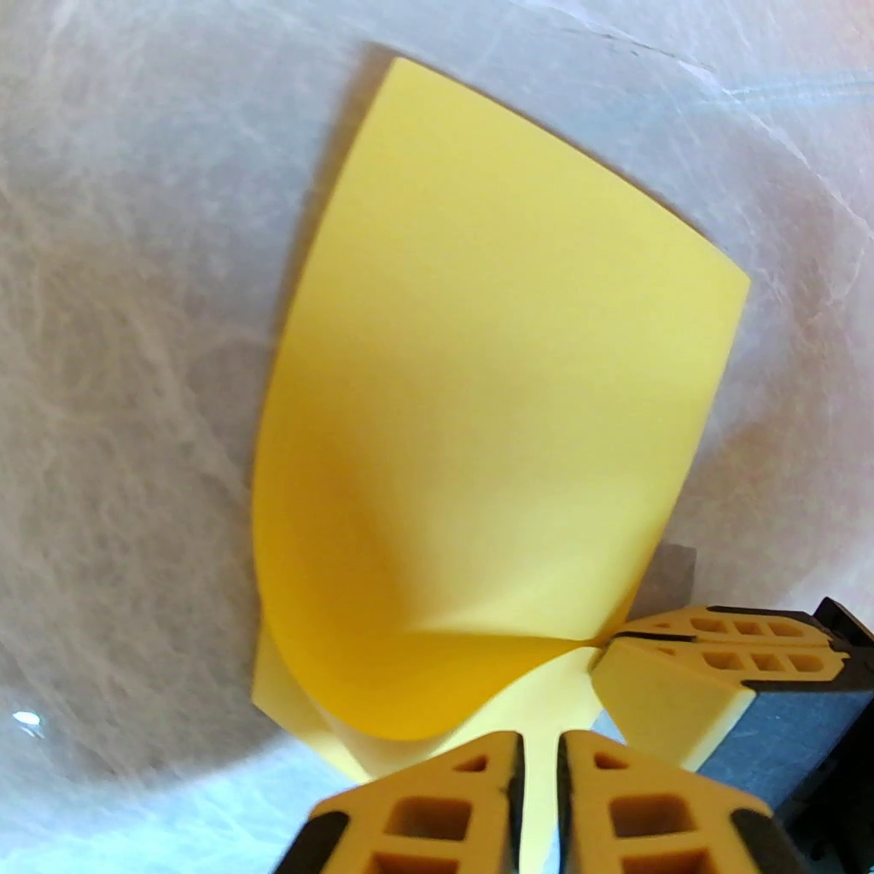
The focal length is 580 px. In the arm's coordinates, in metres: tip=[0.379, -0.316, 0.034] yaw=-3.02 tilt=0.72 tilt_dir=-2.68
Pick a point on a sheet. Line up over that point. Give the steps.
Sheet: at (493, 384)
Where the gripper would land: (425, 670)
Gap right in the image ≈ 0.017 m
Gap up in the image ≈ 0.054 m
Image right, in the arm's axes = (cos(yaw), sin(yaw)) = (cos(-3.02), sin(-3.02)) = (-0.993, -0.121)
Image up, in the arm's axes = (-sin(yaw), cos(yaw)) = (0.121, -0.993)
Move = gap right × image right + gap up × image up = 0.017 × (-0.993, -0.121) + 0.054 × (0.121, -0.993) = (-0.010, -0.056) m
Goal = tip + move = (0.379, -0.316) + (-0.010, -0.056) = (0.369, -0.372) m
Distance to move = √((-0.010)² + (-0.056)²) = 0.057 m
Lined up before the move (within 0.02 m)? 0.057 ≥ 0.02, so no
